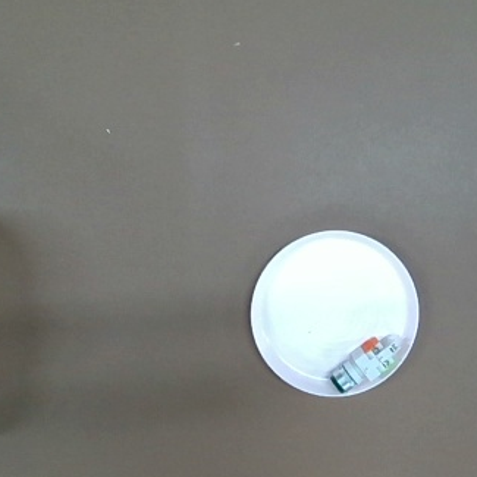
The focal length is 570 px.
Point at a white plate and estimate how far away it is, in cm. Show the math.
Position in the image: (335, 288)
Endpoints: (251, 313), (417, 313)
Span in the image = 417 - 251 = 166 px
True span ≈ 18.3 cm
Distance = focal length · true span / span in the image = 570 · 18.3 / 166 = 62.8 cm
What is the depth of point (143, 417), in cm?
65.5
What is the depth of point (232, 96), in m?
0.610
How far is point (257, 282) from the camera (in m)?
0.618
